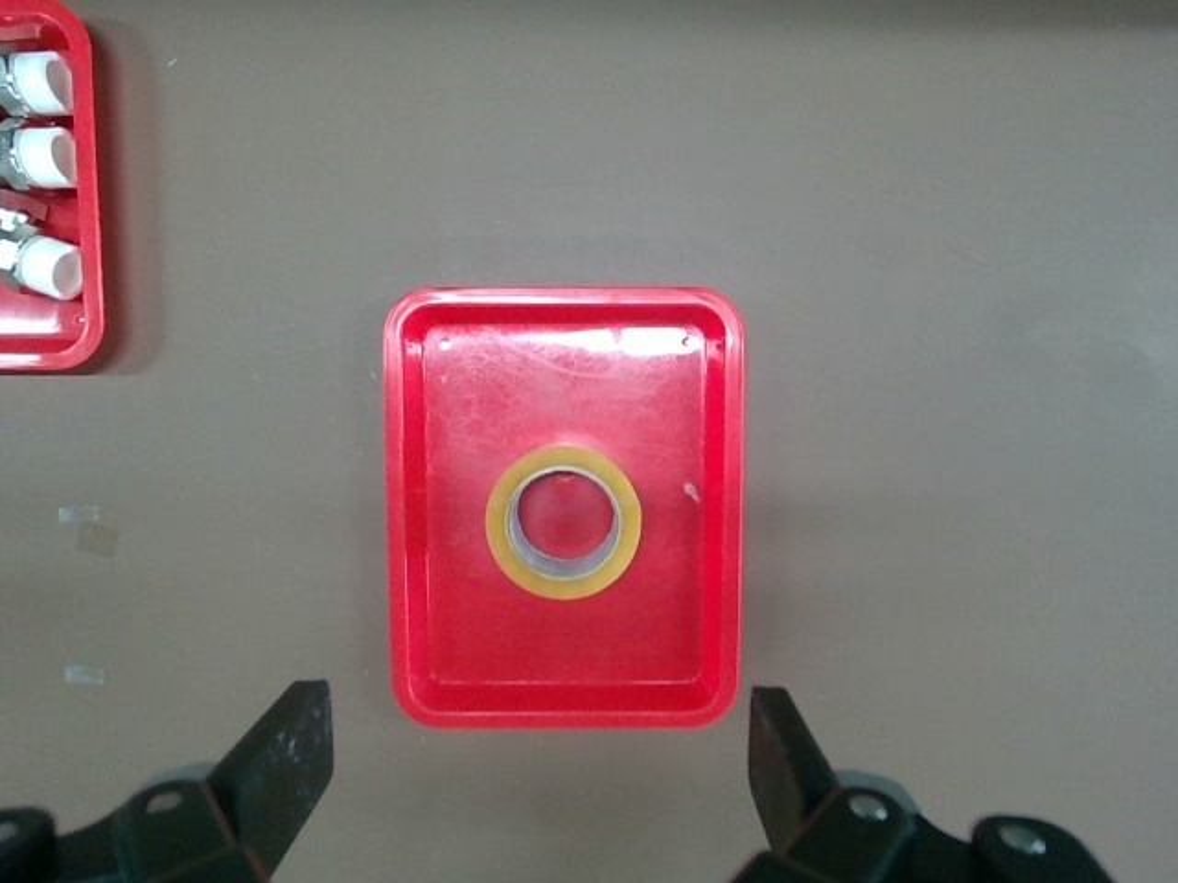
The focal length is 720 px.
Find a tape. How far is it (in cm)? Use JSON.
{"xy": [554, 578], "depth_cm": 51.3}
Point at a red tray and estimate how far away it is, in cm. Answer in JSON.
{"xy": [628, 376], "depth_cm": 55.2}
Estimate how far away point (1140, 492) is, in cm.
55.9
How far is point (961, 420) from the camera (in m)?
0.56
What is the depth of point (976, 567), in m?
0.56
